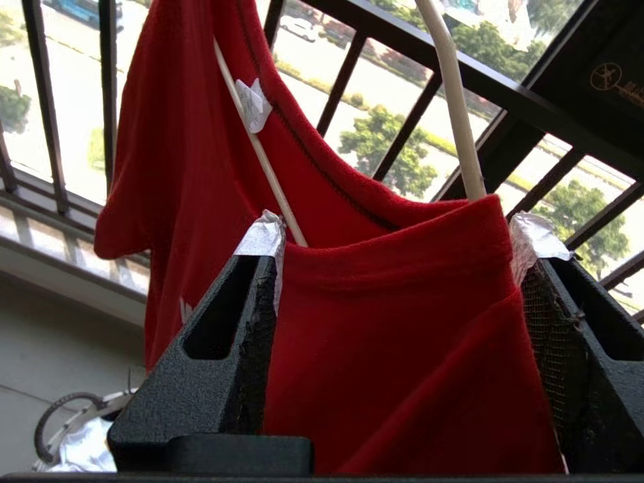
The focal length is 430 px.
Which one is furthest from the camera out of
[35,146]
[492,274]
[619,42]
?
[35,146]

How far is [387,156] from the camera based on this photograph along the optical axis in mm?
652

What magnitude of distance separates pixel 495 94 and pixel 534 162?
123 mm

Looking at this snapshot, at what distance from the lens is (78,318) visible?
3.490 ft

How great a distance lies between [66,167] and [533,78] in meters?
0.82

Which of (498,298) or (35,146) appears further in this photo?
(35,146)

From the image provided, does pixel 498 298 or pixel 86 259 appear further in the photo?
pixel 86 259

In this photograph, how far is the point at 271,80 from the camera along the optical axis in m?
0.16

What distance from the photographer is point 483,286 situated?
10.2cm

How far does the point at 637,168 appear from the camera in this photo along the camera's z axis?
0.53 metres

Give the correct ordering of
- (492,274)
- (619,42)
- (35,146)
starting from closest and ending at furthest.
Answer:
(492,274), (619,42), (35,146)

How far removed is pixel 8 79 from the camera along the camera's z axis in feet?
2.57

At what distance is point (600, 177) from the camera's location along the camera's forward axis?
22.63 inches

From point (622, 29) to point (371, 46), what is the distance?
0.29 m

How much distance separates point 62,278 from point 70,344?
158 mm

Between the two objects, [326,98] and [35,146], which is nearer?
[326,98]

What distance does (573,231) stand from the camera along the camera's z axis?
2.132 ft

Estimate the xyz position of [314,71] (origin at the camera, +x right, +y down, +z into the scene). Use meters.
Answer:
(-0.009, -0.229, 0.601)

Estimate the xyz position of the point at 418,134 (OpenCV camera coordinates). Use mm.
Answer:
(139, -152, 619)

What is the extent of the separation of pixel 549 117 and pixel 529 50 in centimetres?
8.6

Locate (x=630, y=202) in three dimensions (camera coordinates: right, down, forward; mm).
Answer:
(435, -54, 584)

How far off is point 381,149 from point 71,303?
0.81 m

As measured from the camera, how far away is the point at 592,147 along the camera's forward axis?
534 mm
